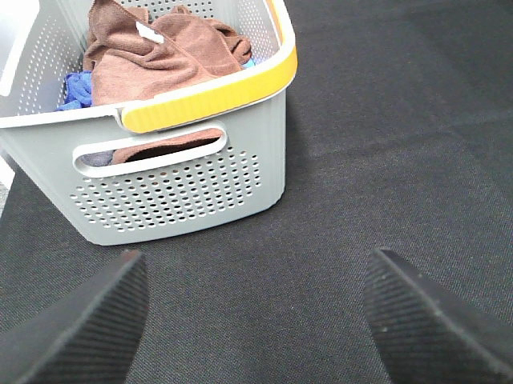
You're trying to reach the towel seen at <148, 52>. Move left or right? left
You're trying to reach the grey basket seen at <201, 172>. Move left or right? left
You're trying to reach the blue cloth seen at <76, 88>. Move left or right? left
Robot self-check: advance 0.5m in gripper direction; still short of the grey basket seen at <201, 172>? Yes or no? no
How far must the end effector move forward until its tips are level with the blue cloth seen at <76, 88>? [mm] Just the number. 390
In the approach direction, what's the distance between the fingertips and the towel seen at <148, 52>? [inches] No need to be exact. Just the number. 16
